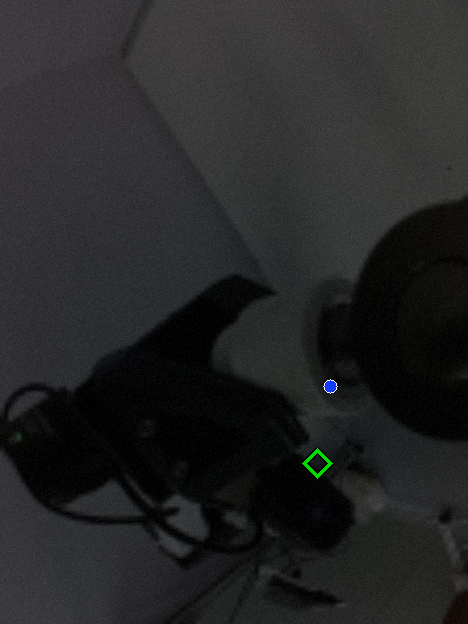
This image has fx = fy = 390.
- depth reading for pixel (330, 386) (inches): 3.6
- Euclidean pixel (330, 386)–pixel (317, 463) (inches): 32.6
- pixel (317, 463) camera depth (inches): 32.9
